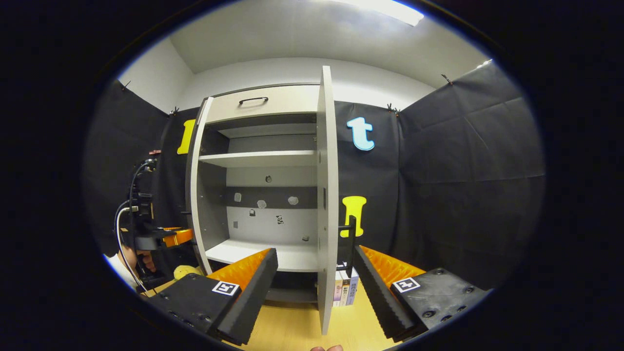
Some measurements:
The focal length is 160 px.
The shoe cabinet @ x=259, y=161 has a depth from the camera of 0.519 m.
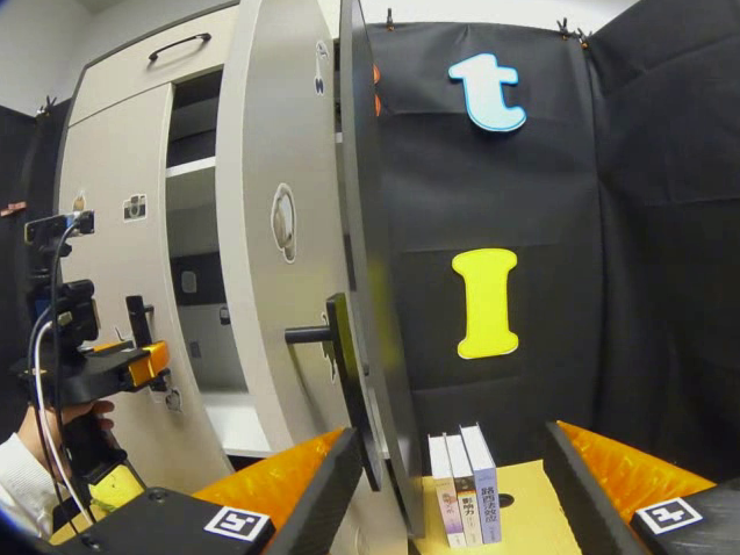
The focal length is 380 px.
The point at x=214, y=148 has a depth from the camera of 0.639 m.
